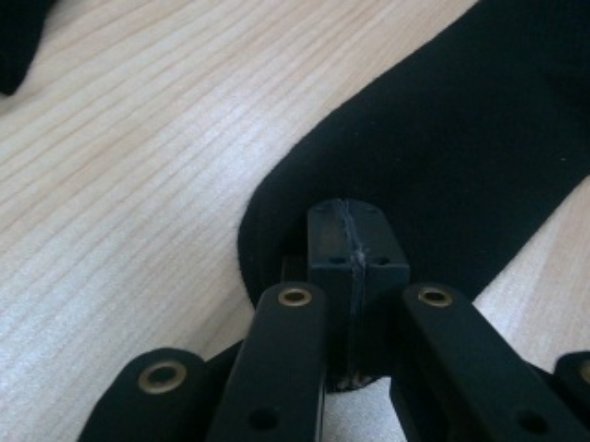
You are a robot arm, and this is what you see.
* **the surface at column 421, row 234/the surface at column 319, row 52 farther from lens:** surface at column 319, row 52
* **nearest pick (the surface at column 354, row 232, the surface at column 489, row 166):** surface at column 354, row 232
* **true distance the surface at column 421, row 234 to the surface at column 519, row 214 (centimetres):** 5
